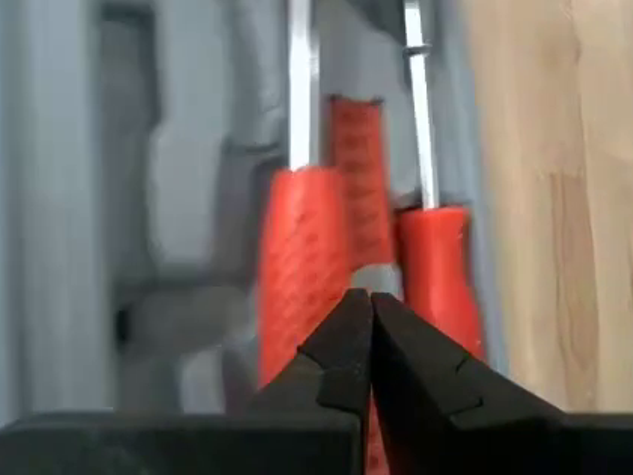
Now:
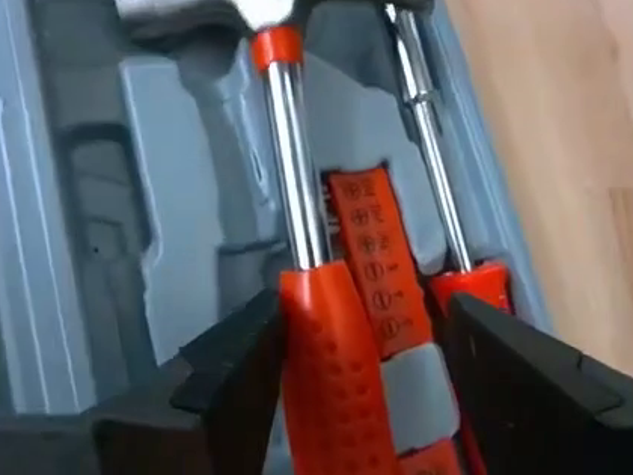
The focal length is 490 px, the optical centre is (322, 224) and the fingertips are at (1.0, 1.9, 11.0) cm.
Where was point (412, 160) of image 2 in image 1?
[400, 105]
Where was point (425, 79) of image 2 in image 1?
[430, 32]
